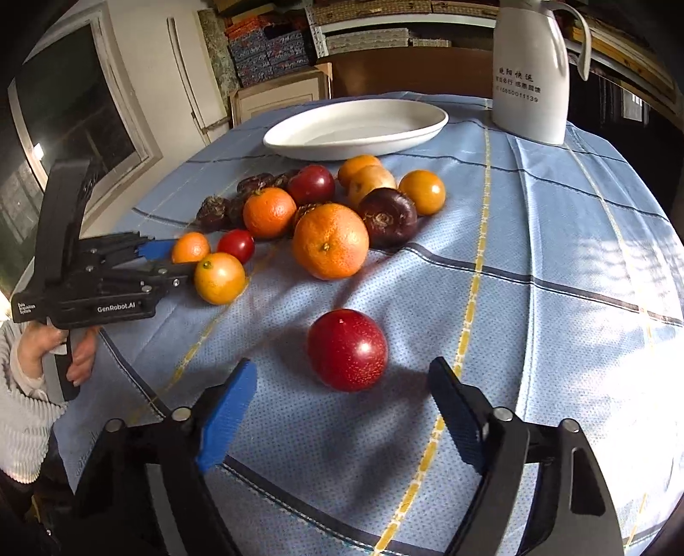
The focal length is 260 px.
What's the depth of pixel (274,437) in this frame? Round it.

About 11 cm

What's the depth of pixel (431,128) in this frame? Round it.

About 23 cm

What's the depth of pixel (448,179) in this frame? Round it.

About 23 cm

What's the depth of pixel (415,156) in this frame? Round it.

About 27 cm

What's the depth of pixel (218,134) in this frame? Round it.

About 124 cm

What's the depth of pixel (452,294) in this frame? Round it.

About 15 cm

